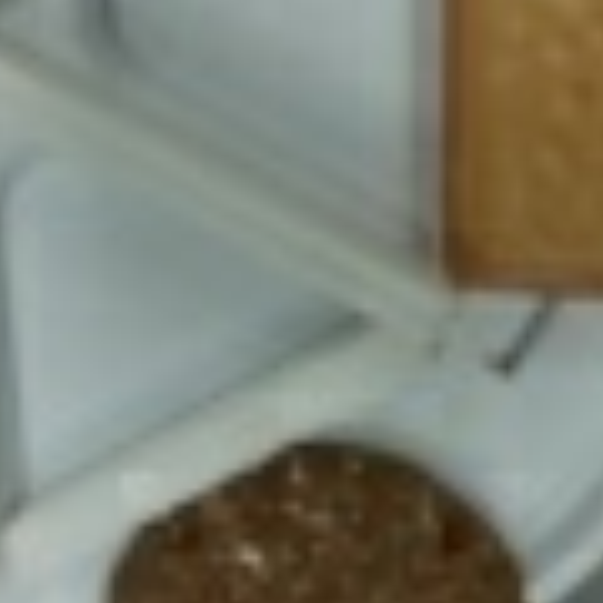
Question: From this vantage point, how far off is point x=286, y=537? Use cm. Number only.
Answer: 24.8

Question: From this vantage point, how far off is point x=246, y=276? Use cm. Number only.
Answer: 23.8

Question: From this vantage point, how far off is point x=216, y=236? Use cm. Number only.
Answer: 23.6

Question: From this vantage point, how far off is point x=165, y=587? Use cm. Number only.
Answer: 25.2

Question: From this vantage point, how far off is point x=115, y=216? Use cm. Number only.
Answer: 23.5

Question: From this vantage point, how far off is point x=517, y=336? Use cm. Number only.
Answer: 24.1

